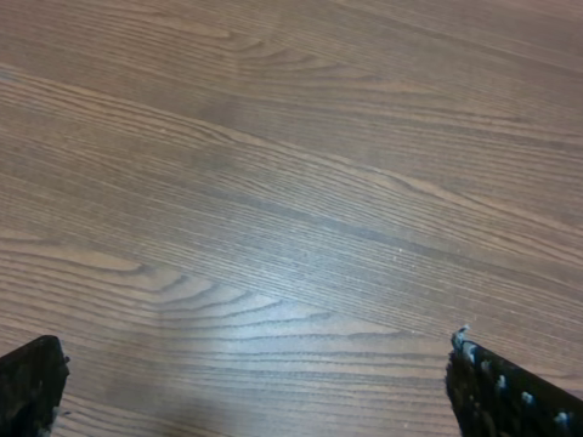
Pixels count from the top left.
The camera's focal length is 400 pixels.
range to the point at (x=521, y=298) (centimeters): 42.6
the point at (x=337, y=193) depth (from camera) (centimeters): 41.8
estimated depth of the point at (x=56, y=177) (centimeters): 36.2
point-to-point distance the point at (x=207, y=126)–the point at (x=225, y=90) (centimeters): 5.0
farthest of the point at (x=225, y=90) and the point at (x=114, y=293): point at (x=225, y=90)
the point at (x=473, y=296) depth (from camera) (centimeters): 41.5
